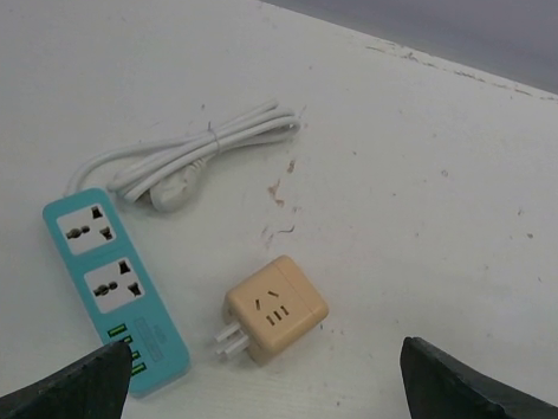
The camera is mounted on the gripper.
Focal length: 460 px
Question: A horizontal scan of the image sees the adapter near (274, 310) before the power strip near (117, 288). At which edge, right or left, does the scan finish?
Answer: left

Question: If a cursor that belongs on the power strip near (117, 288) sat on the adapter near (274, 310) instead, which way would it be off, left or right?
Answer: right

